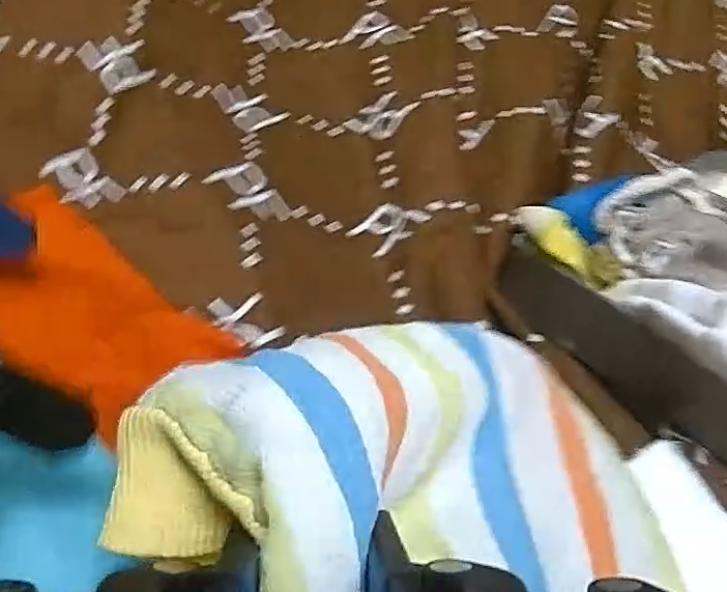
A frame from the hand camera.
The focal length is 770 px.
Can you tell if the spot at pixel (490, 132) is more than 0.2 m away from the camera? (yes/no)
yes
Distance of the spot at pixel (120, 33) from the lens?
0.326 m
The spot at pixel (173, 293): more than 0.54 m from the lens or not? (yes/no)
no
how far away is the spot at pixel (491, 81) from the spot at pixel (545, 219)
0.106 m
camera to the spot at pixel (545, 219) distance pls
0.339 m
